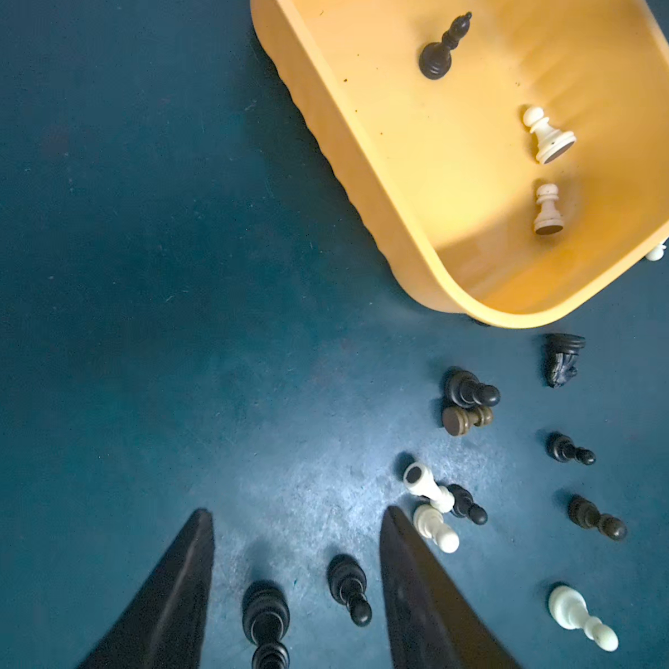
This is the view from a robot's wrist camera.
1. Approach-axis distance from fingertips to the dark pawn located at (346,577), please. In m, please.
0.062
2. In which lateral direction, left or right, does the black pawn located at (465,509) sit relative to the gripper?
right
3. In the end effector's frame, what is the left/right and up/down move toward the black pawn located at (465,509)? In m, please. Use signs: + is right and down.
0.096, 0.095
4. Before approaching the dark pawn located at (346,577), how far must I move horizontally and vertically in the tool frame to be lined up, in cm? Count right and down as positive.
2.8, 11.8
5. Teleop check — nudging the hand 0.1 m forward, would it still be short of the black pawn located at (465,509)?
Nope.
